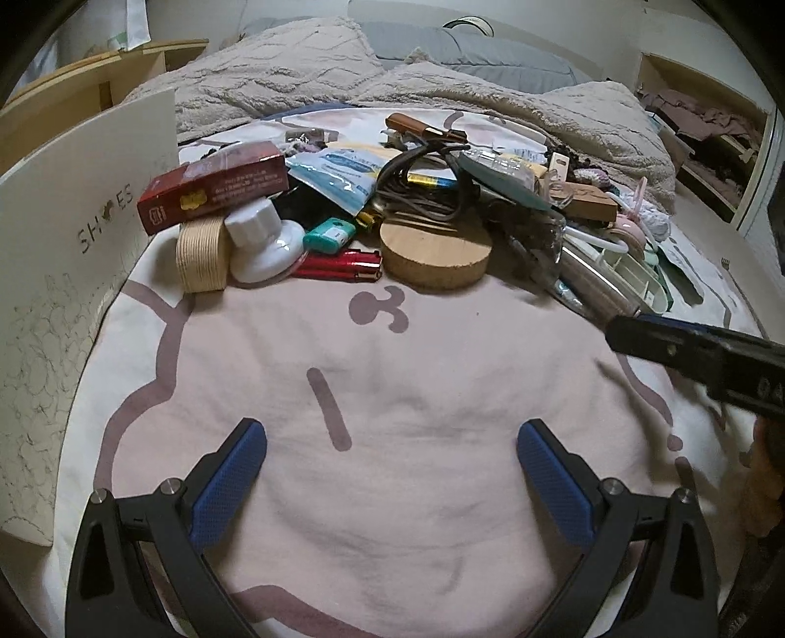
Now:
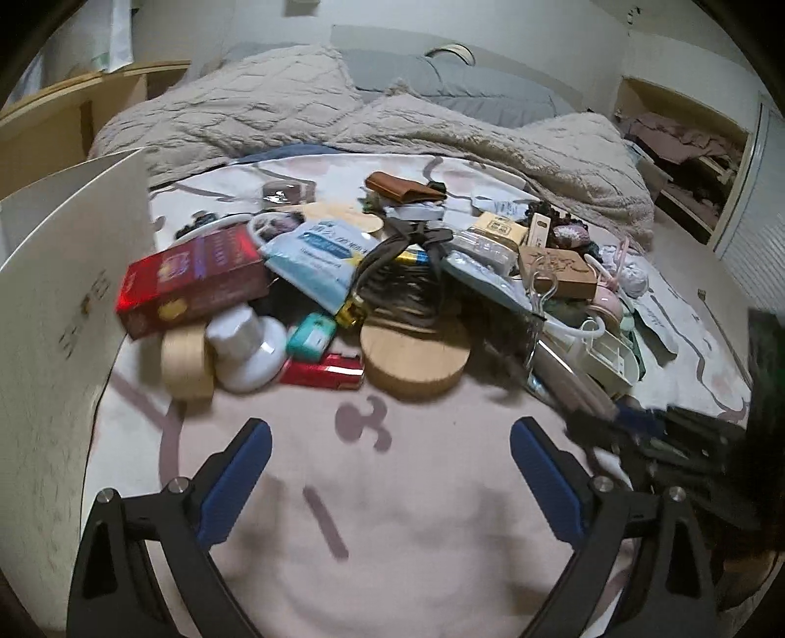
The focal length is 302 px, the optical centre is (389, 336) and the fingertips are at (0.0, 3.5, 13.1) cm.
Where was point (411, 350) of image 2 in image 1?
[431, 242]
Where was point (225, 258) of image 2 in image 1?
[248, 156]
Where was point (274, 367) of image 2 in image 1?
[289, 258]
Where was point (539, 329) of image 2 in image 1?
[561, 228]
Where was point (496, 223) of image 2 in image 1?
[516, 160]
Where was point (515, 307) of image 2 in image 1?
[535, 204]
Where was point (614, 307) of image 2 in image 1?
[636, 233]
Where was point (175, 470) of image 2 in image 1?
[173, 361]
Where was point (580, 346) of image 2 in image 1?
[604, 264]
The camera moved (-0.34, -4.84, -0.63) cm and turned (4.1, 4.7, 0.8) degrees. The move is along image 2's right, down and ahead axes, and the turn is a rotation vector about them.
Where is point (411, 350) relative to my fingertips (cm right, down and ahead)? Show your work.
Same point in image 1: (431, 242)
Lens distortion: small
Without the rotation = (431, 242) rotated by (-4.1, -4.7, -0.8) degrees = (404, 265)
Disparity in y = 265 - 350 = -85 px
Pixels from centre = 265 - 336 = -71 px
Depth = (focal length × move down - pixels from centre × move ahead) / disparity = (302 × (-4.84) - (-71) × (-0.63)) / (-85) = (-1461.68 - 44.73) / (-85) = -1506.41 / (-85) = 17.7 cm
Right of the camera = (x - centre x) × depth / focal length = (411 - 389) × 17.7 / 302 = 1.3 cm
Down from the camera = (y - centre y) × depth / focal length = (350 - 336) × 17.7 / 302 = 0.8 cm
From the fingertips = (right, down, depth) - fingertips = (1.3, 0.8, 17.7) - (0.0, 3.5, 13.1) = (1.3, -2.7, 4.6) cm
Would the fingertips close on that exact spot? no
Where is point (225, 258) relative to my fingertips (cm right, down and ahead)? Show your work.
Same point in image 1: (248, 156)
Lens distortion: too large to triangulate
Estimated depth ≈ 14.2 cm
Right of the camera ≈ -8.9 cm
Down from the camera ≈ -4.2 cm
From the fingertips = (right, down, depth) - fingertips = (-8.9, -4.2, 14.2) - (0.0, 3.5, 13.1) = (-8.9, -7.7, 1.1) cm
Would the fingertips close on that exact spot? no
